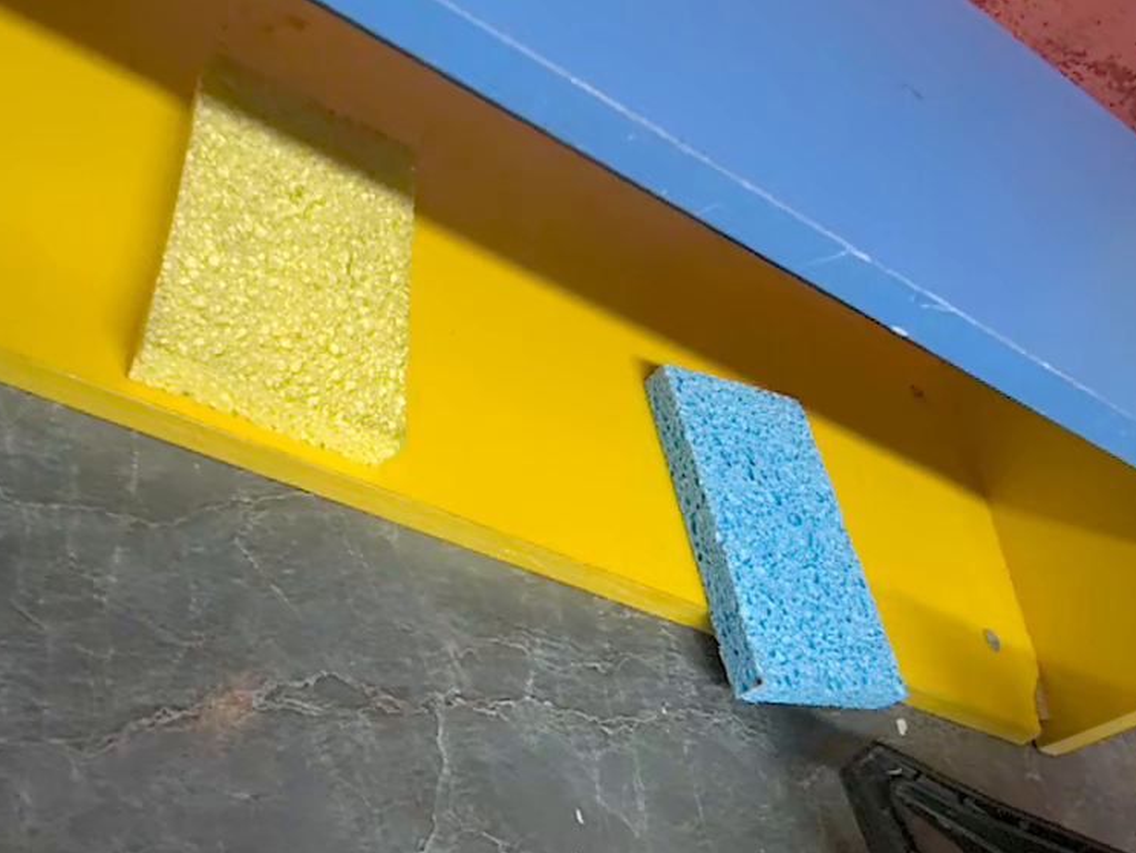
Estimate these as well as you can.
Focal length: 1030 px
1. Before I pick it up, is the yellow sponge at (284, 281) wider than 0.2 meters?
Nope.
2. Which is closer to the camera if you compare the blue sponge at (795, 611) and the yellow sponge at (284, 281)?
That's the yellow sponge.
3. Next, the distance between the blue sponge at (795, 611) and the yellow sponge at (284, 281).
Estimated: 0.201 meters.
